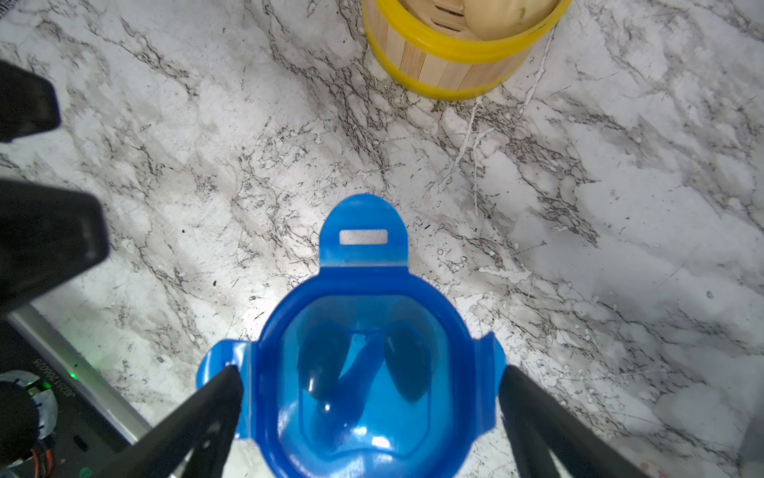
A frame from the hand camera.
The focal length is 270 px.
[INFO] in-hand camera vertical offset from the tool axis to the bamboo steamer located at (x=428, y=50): up 11.1 cm
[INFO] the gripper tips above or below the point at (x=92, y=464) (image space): above
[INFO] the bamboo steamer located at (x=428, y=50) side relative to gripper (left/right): right
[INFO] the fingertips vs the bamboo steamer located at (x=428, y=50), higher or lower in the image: lower
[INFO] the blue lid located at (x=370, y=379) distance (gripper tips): 0.4 cm
